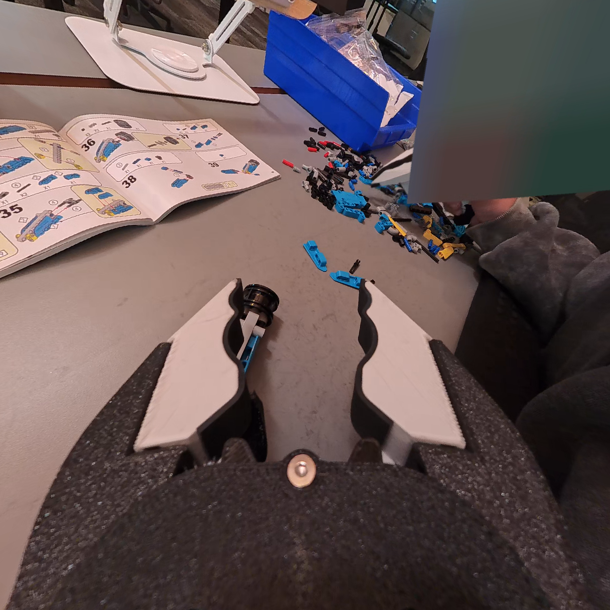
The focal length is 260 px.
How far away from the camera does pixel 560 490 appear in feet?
0.649

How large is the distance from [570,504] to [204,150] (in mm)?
457

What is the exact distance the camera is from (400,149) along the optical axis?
60.7 centimetres

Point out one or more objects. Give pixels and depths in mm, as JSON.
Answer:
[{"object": "small assembly", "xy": [260, 302], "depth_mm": 189}, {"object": "open instruction booklet", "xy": [115, 178], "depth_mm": 227}, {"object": "blue bin", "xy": [330, 82], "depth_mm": 447}, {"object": "grey table", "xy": [99, 330], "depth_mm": 165}, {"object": "black pin", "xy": [355, 265], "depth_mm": 296}]

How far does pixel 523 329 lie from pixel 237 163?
421 millimetres

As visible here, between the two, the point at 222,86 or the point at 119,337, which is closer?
the point at 119,337

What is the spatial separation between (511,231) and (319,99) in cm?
40.3

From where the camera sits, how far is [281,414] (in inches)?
7.12

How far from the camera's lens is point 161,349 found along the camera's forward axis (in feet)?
0.282

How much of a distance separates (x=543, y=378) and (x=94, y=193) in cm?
47.8

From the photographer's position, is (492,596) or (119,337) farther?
(119,337)

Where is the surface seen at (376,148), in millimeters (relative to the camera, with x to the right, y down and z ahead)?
(145, -317, 519)

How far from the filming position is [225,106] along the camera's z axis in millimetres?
387

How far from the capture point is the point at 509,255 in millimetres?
346

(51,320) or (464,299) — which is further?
(464,299)

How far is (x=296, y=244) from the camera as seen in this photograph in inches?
11.17

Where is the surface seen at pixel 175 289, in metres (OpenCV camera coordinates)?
(-0.101, -0.012, 0.200)

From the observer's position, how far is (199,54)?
433 mm
